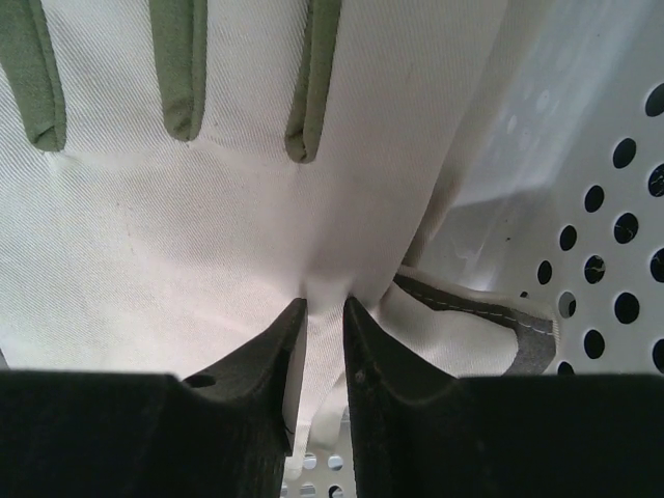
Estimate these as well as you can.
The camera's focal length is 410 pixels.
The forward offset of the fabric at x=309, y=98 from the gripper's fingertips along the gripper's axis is 0.6 inches.
